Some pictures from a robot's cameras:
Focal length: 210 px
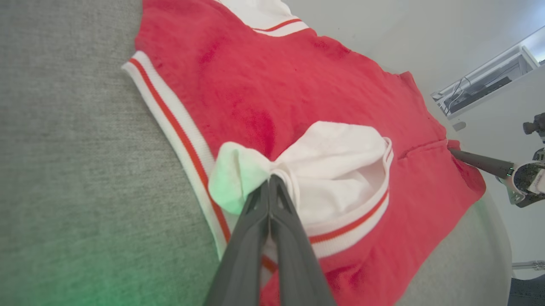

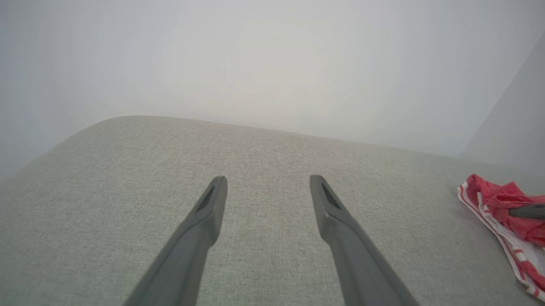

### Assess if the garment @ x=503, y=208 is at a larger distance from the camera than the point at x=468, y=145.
No.

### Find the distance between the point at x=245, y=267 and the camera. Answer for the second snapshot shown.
18.3 cm.

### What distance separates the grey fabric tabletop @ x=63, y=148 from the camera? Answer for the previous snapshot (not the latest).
8.4 cm.

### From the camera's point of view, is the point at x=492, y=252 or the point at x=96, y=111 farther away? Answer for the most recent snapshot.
The point at x=96, y=111.

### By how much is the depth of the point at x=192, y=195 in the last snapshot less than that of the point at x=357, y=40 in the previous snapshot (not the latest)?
25.2 cm.

